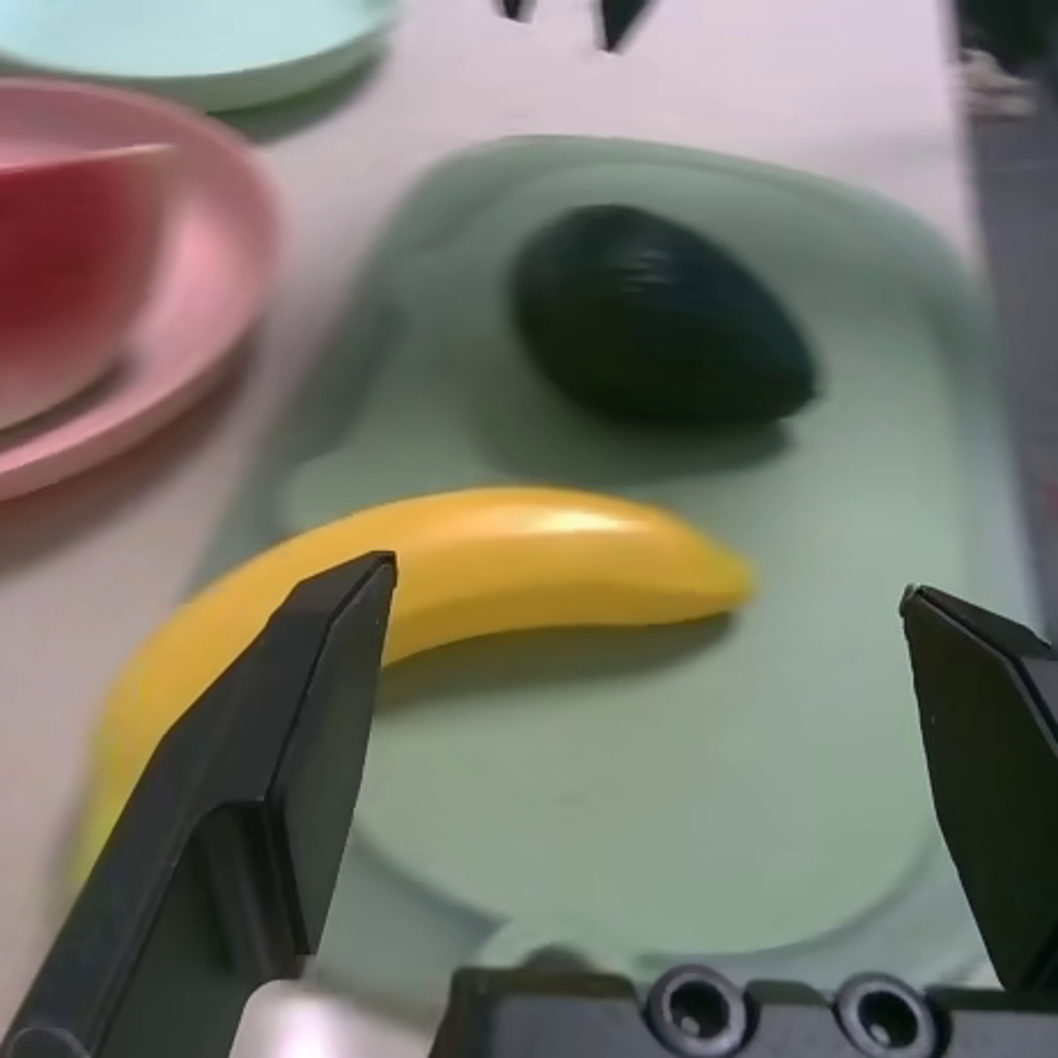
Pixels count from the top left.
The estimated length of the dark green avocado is 8.1 cm.
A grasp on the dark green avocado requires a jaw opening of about 5.6 cm.
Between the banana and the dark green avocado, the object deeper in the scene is the dark green avocado.
